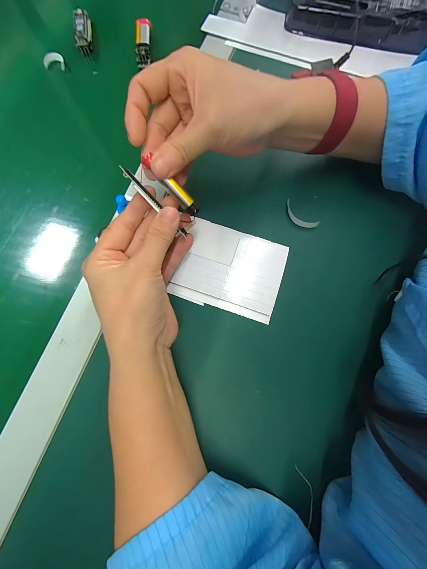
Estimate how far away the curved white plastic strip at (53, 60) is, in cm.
30.6
